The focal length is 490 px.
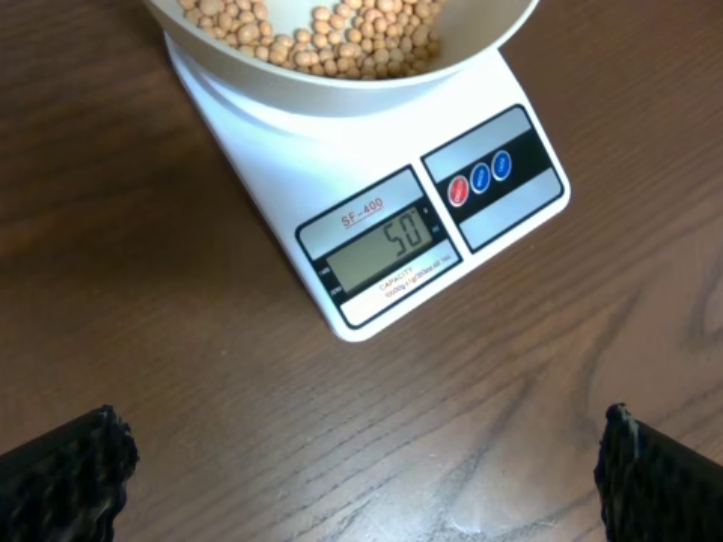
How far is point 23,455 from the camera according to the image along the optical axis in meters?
0.071

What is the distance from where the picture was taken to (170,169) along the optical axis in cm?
22.8

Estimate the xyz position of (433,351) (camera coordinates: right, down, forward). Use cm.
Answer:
(3.6, 4.1, 24.7)

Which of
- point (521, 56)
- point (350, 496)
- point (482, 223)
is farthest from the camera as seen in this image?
point (521, 56)

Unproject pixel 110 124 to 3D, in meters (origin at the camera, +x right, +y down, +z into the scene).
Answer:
(-0.115, -0.067, 0.224)

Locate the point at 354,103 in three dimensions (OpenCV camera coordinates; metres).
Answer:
(-0.002, -0.057, 0.167)

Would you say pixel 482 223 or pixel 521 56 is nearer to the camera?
pixel 482 223

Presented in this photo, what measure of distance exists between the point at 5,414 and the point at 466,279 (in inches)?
8.45

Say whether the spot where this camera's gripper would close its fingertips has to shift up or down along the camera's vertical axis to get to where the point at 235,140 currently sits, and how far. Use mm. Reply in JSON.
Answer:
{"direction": "up", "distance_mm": 92}

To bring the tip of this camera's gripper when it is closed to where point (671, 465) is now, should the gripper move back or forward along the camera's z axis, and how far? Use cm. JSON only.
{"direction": "back", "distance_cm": 2.1}

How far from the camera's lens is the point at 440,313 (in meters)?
0.251

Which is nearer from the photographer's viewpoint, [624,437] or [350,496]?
[624,437]

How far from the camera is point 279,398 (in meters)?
0.225

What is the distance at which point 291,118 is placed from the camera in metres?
0.204

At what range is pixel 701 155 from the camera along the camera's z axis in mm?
313

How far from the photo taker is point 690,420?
0.280 metres

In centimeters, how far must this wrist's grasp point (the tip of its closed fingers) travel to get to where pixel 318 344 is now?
13.9

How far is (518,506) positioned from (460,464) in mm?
40

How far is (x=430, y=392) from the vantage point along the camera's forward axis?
0.244 metres

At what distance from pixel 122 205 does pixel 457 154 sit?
161mm

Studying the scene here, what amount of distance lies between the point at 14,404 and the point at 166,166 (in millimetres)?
118

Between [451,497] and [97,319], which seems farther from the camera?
[451,497]

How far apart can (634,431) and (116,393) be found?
197 mm

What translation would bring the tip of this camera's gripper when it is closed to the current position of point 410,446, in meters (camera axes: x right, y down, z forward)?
(0.023, 0.052, 0.142)

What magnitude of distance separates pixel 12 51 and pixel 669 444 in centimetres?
27.9

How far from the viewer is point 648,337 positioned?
281 millimetres

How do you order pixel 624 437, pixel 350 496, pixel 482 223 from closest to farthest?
1. pixel 624 437
2. pixel 350 496
3. pixel 482 223
